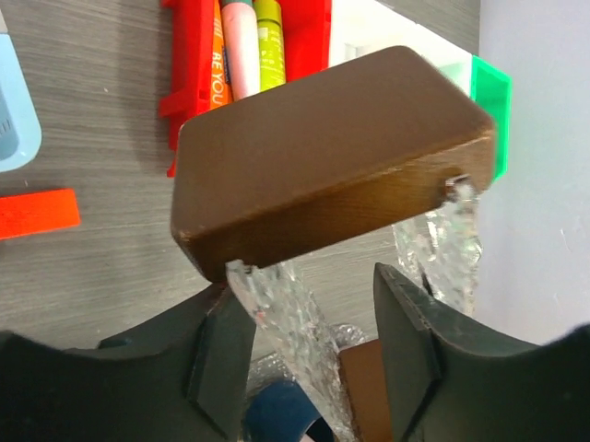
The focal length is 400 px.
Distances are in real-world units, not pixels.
The point at x=480, y=52 and the point at x=579, y=61 sit about 163 mm from each other.
Of the point at x=192, y=33 and the point at x=390, y=316, the more remote from the camera is the point at x=192, y=33.
Along the optical axis, the point at x=480, y=52 is offset behind the point at x=197, y=255 by 588 mm.
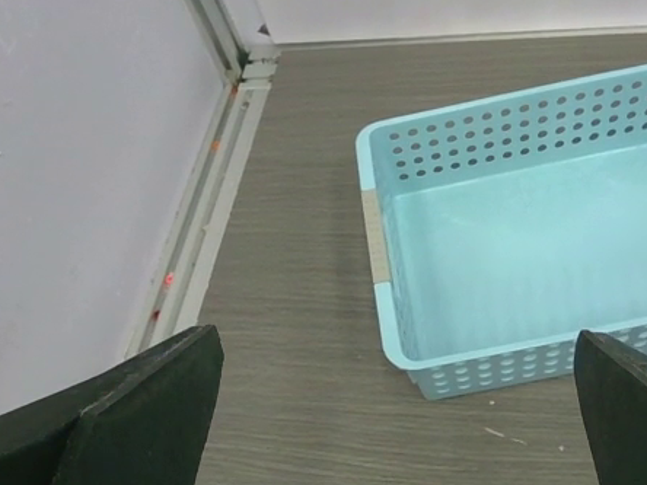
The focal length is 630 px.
The point at x=305, y=340 and the point at x=483, y=274 sit about 148 mm from each other.
Of the point at x=222, y=456 and the point at x=195, y=112, the more remote from the camera is the point at x=195, y=112.
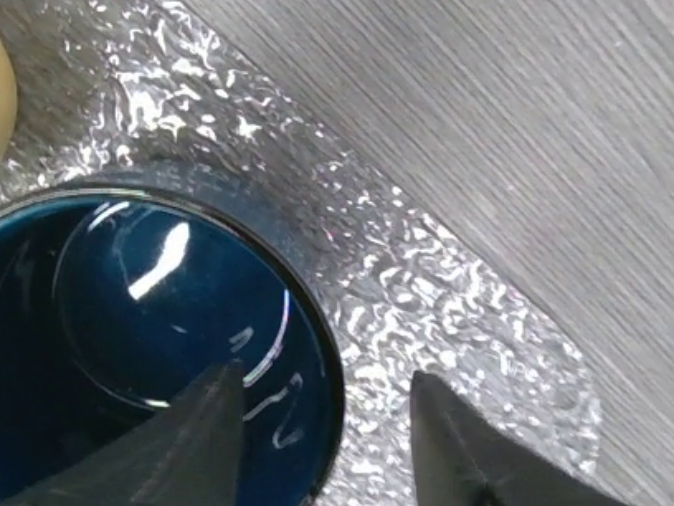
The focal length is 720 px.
The point at x=43, y=422 and the point at x=58, y=267 sit about 46 mm from each other.
Of the point at x=207, y=316 and the point at x=43, y=422, the more remote from the camera is the point at x=207, y=316.
